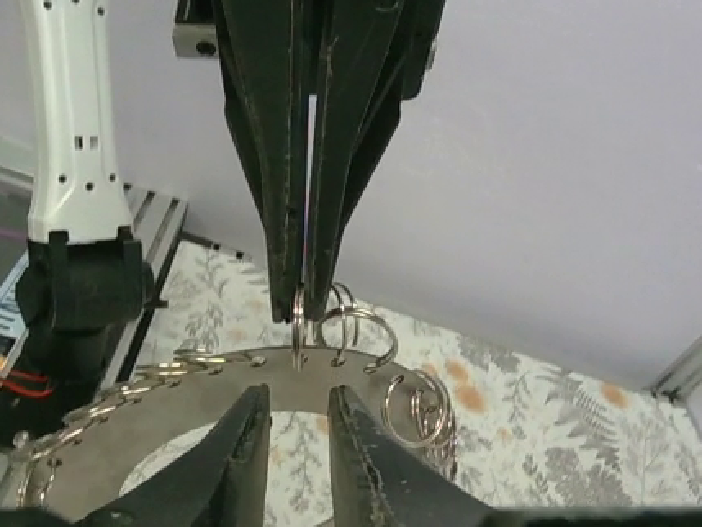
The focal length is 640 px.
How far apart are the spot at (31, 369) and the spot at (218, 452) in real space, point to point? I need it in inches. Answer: 18.8
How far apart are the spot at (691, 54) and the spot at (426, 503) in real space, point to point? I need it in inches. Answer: 28.8
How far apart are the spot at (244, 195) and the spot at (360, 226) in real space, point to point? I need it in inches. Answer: 5.8
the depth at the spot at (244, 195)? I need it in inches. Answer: 30.8
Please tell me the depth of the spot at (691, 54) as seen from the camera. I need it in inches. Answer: 27.1
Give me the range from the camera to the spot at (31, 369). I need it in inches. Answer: 19.8
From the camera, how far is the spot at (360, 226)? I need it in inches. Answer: 31.8
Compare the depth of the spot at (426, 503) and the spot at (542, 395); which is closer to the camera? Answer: spot at (426, 503)
